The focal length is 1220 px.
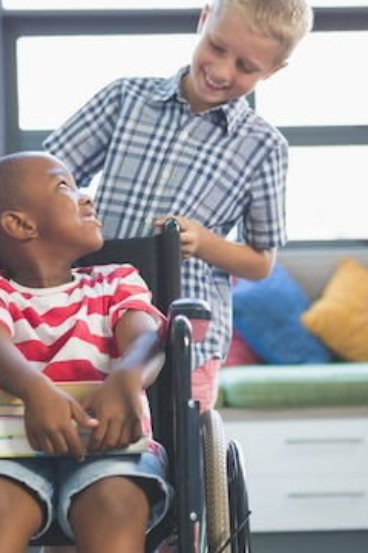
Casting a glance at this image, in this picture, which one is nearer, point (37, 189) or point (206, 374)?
point (37, 189)

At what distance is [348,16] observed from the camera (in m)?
4.68

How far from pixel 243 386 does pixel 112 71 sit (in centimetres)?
154

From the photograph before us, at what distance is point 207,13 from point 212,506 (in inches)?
34.8

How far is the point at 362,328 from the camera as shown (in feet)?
13.8

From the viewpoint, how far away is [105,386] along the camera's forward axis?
1.45 meters

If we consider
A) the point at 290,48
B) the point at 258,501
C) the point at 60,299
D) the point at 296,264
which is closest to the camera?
the point at 60,299

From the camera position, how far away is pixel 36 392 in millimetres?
1419

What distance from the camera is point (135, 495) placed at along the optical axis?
1431 mm

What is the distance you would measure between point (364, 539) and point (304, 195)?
145 centimetres

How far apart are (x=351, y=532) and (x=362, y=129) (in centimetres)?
162

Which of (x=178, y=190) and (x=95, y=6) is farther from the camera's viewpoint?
(x=95, y=6)

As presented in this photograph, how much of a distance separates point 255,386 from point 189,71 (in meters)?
1.68

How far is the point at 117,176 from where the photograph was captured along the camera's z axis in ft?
6.99

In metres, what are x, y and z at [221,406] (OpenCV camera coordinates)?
(0.11, 0.40, 3.72)

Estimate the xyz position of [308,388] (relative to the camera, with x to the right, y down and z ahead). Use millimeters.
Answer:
(378, 339, 3692)

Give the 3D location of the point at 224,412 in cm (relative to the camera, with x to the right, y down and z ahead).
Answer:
(12, 41, 370)

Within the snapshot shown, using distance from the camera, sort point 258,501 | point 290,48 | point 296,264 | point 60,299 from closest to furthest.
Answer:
point 60,299 < point 290,48 < point 258,501 < point 296,264

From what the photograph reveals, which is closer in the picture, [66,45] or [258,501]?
[258,501]

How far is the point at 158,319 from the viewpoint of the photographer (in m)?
1.67

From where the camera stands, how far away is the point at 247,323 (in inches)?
164

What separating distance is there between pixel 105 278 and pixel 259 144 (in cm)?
54

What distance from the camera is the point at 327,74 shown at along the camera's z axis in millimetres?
4688
